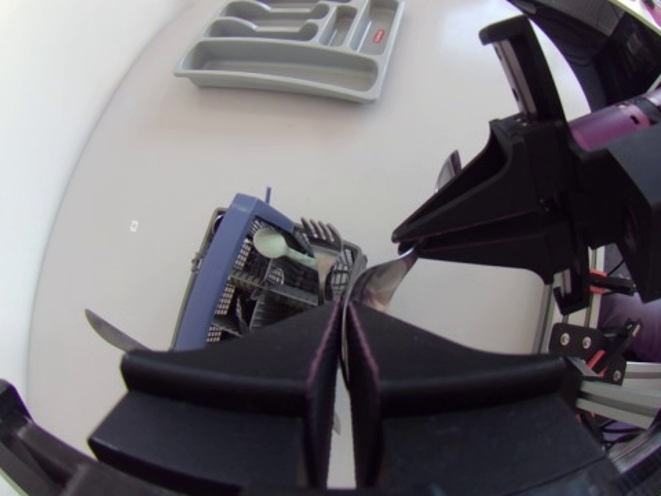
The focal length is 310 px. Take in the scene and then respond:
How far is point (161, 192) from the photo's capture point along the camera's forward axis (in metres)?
0.44

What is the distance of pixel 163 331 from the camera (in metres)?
0.40

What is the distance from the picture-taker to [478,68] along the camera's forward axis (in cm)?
42.7

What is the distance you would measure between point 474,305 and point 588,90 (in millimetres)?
1770

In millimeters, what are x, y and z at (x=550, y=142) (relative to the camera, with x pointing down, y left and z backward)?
(-40, -87, -97)

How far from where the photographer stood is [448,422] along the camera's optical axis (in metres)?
0.04

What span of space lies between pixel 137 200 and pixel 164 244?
107 millimetres

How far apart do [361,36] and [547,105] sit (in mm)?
475

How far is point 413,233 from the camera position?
5.79 inches

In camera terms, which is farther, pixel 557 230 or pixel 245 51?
pixel 245 51

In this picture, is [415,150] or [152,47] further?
[152,47]

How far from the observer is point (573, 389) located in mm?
235

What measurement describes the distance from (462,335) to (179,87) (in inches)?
24.76

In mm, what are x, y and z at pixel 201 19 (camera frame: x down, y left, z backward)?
(-525, 311, -542)

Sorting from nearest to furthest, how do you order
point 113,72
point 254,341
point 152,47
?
point 254,341, point 113,72, point 152,47

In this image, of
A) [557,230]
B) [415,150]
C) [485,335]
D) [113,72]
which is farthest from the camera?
[113,72]

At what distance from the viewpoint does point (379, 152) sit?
1.352ft

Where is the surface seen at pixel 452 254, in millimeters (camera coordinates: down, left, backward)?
(4, -59, -143)

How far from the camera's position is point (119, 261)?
0.43 meters

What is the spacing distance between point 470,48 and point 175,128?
1.796ft

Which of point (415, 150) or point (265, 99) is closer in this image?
point (415, 150)

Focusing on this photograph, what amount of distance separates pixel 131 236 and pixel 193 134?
0.20 metres

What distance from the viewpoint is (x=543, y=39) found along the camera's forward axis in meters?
0.43
